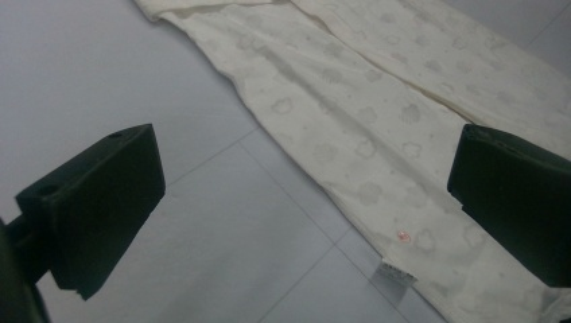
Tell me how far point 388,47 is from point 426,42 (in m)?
0.048

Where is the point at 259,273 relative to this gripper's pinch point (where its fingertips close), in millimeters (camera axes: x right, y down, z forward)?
(-19, 67, 53)

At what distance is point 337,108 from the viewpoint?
22.2 cm

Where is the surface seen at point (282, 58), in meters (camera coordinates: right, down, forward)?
(-0.003, -0.084, 0.236)

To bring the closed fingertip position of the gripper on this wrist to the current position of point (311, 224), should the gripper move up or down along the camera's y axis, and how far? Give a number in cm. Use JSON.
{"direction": "down", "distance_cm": 4.3}

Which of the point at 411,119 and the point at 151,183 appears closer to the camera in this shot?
the point at 151,183

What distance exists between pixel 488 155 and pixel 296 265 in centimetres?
12.0

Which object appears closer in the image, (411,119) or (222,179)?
(222,179)

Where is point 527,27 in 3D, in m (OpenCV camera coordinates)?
(0.275, -0.153, 0.330)

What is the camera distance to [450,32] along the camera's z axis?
29.7 cm

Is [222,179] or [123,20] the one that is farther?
[123,20]

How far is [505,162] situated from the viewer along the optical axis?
68 mm

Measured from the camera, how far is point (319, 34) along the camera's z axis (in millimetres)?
259

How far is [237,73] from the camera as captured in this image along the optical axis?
0.735 feet

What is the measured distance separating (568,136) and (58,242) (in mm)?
338

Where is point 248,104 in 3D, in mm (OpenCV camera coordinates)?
(-27, -42, 212)

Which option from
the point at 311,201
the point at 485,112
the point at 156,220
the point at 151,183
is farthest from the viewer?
the point at 485,112

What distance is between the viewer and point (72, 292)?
0.143 meters

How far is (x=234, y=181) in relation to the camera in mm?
186

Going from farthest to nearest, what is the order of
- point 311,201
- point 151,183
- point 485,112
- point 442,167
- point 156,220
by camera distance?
point 485,112 > point 442,167 > point 311,201 > point 156,220 > point 151,183

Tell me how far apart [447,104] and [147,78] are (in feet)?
0.773

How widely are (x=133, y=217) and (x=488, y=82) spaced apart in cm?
30.8

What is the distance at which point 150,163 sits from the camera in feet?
0.264

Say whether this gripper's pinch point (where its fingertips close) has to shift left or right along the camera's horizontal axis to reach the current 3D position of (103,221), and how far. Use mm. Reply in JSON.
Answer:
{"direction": "left", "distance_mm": 45}

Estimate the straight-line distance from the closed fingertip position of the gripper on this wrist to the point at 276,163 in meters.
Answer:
0.090

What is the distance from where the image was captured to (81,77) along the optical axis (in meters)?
0.207

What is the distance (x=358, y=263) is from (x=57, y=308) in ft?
0.513
